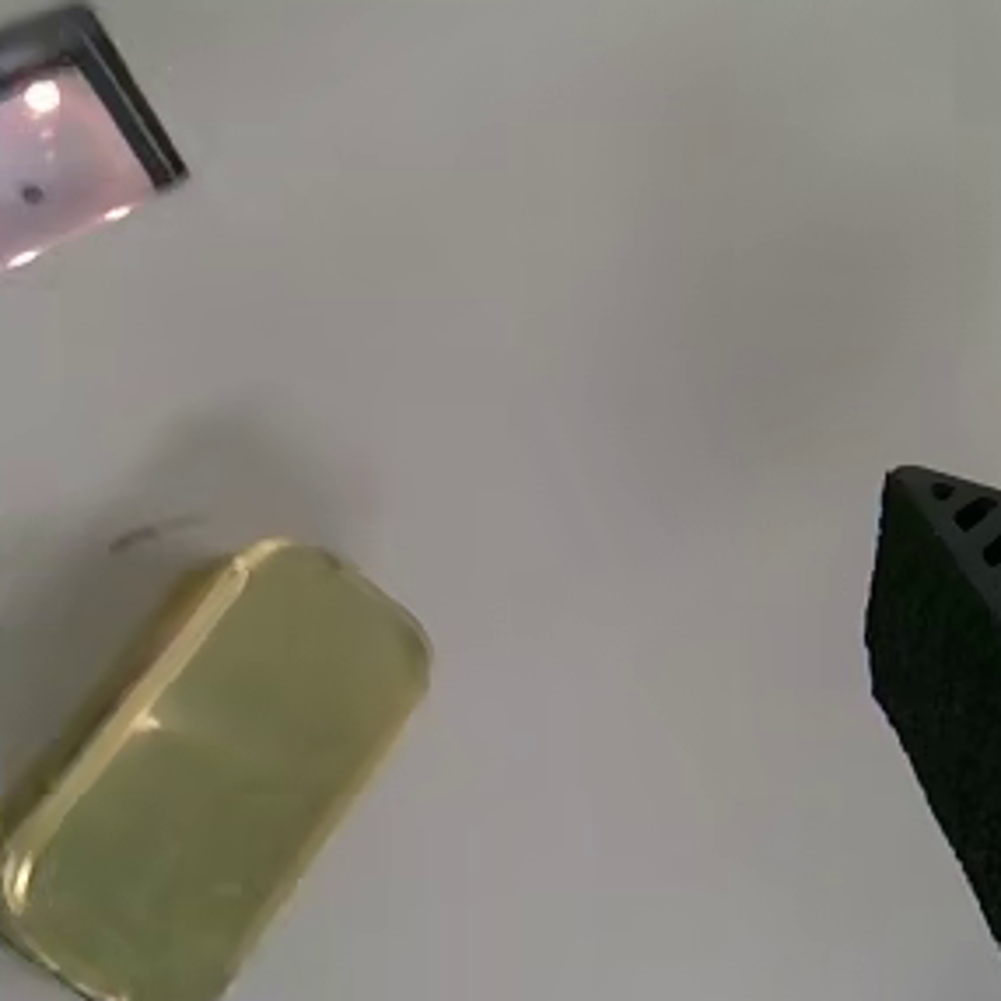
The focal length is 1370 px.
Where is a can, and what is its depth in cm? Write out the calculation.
Position in the image: (211, 789)
Endpoints: (57, 976), (344, 561)
Size in the image = √((344 - 57)² + (976 - 561)²) = 505 px
Actual size ≈ 9.2 cm
Depth = focal length × actual size / size in the image = 1370 × 9.2 / 505 = 25.0 cm
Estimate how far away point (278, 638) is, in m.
0.266
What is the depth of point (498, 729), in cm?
34.0
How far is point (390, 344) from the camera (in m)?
0.346
